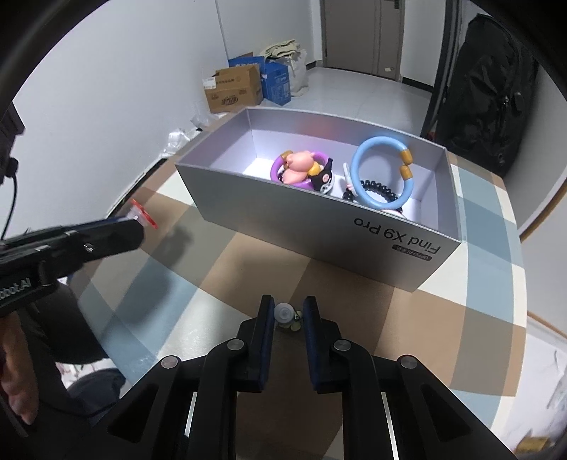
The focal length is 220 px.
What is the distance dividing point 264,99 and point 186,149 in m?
1.040

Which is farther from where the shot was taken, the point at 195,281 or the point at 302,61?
the point at 302,61

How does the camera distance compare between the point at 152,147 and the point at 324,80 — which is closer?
the point at 152,147

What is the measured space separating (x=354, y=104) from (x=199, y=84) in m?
0.979

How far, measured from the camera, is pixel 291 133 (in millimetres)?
181

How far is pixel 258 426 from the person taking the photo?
0.095m

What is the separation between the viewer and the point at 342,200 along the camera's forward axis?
0.321ft

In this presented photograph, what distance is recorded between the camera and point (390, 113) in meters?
1.130

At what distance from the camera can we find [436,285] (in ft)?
0.436

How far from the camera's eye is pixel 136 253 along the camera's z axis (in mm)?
168

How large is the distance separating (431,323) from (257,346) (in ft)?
0.386

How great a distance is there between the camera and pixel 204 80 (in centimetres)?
79.4

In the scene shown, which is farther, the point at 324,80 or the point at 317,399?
the point at 324,80

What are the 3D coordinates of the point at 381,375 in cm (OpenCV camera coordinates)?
(3.3, 4.7, 6.4)

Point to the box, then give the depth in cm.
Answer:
[319,227], 12.0 cm

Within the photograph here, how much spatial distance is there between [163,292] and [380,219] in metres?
0.157

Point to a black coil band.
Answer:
[379,187]

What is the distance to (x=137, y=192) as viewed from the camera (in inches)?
8.50

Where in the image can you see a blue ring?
(382, 170)

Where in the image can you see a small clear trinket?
[285, 315]

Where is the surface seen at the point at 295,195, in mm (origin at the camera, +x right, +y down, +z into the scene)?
(3, -25, 107)
